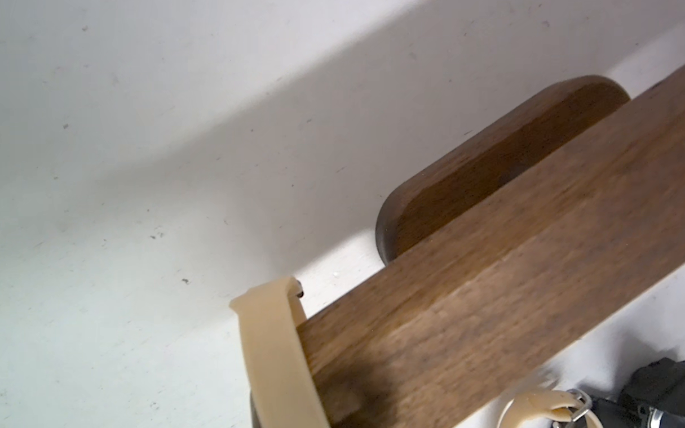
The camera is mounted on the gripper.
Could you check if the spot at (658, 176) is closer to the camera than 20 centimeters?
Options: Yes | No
Yes
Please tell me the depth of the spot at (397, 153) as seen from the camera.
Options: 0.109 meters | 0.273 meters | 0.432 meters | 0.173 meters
0.173 meters
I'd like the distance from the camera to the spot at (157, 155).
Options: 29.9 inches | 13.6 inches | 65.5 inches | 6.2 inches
6.2 inches
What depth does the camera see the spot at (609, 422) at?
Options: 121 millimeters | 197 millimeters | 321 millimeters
197 millimeters
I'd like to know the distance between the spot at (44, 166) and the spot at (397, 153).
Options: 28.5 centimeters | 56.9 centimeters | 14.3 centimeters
14.3 centimeters
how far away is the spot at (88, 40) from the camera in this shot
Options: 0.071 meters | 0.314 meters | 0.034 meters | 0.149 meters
0.149 meters
